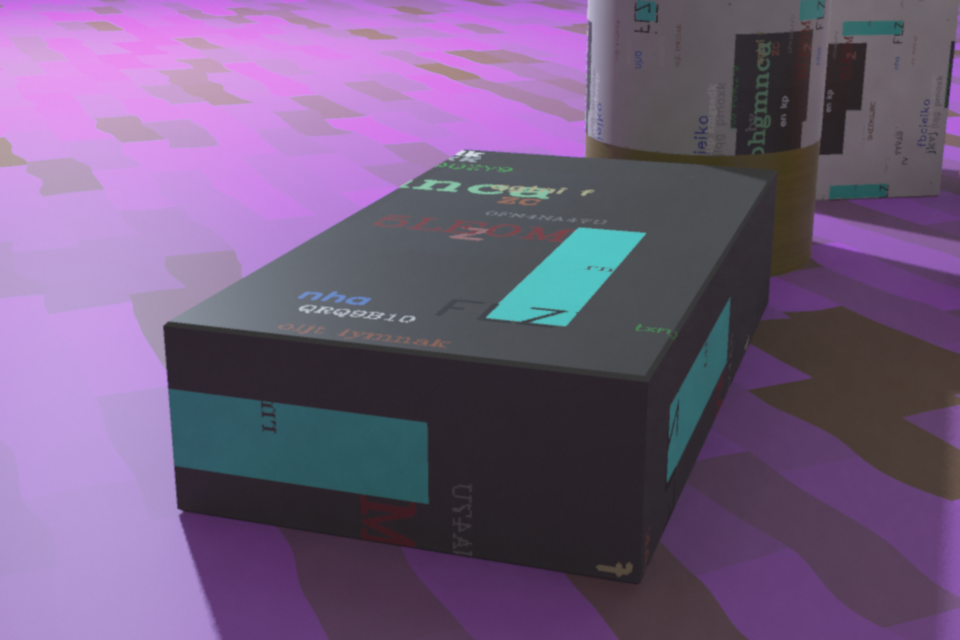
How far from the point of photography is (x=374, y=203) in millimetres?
359

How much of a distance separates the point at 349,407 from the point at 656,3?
0.20 meters

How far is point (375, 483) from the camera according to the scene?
0.865ft

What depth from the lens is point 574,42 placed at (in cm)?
98.2

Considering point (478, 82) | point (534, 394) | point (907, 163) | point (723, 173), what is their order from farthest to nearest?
point (478, 82), point (907, 163), point (723, 173), point (534, 394)

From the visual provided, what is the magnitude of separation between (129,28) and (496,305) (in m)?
0.86

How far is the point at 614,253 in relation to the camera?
314 millimetres

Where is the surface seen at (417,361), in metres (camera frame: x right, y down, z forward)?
(-0.011, 0.008, 0.253)

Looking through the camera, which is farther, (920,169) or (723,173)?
(920,169)

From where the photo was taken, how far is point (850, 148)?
52.7 cm

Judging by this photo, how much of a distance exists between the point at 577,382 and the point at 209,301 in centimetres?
8.2

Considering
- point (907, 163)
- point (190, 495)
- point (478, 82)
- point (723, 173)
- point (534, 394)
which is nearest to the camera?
point (534, 394)

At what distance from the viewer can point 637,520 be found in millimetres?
248

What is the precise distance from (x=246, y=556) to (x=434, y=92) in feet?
1.78

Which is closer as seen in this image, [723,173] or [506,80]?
[723,173]

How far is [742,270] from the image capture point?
0.34 metres

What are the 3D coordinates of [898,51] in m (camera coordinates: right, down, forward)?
(0.156, -0.100, 0.517)

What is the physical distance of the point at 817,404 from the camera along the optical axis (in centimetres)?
33.6

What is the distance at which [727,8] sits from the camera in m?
0.41

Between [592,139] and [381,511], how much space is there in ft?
0.69

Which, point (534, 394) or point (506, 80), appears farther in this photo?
point (506, 80)

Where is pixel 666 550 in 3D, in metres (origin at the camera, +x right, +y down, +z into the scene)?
(0.036, 0.044, 0.266)

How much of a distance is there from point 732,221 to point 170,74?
0.57m
